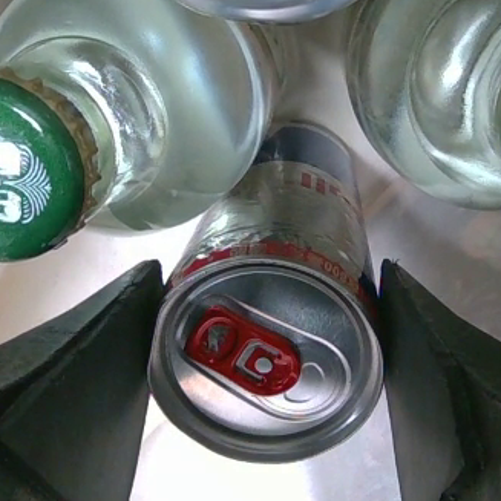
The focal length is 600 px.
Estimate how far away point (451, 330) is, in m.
0.098
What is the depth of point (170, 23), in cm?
11.8
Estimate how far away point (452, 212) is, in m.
0.208
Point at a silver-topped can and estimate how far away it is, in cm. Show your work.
Pixel: (267, 371)
Opposite edges: (162, 304), (372, 283)
Apparent size = sqrt((372 - 162)**2 + (304 - 283)**2) = 211 px
True size ~ 4.5 cm
Distance from the camera = focal length * true size / apparent size = 600 * 4.5 / 211 = 12.8 cm
